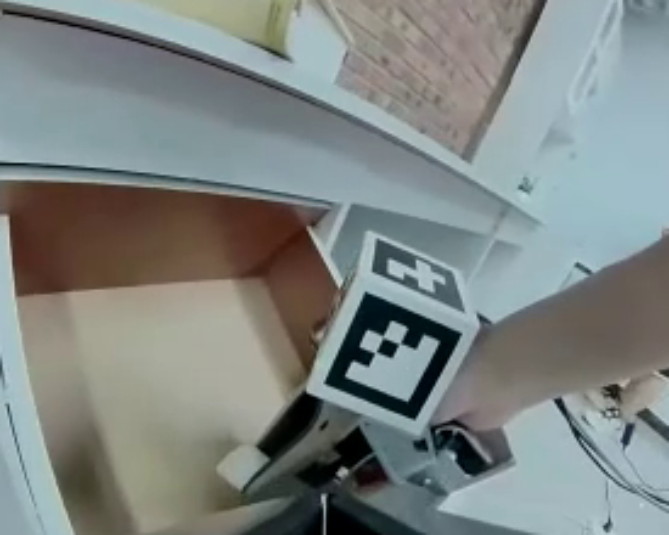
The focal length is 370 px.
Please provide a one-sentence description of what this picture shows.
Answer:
A person's arm reaches in from the right toward a hand-held device bearing a cube with black-and-white square markers, beside an open, empty drawer in a white piece of furniture.
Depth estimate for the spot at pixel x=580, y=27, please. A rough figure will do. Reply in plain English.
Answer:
That's 131 cm.
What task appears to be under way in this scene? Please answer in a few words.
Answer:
Opening or closing a drawer.
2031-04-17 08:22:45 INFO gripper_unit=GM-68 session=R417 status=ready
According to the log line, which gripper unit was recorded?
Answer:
The recorded gripper unit was GM-68.
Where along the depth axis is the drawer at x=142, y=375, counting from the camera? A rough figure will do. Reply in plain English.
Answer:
Looks like 28 cm.
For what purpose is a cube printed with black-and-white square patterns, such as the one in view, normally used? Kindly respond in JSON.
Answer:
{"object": "cube with black-and-white marker patterns", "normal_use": "allowing a camera to track position and orientation"}
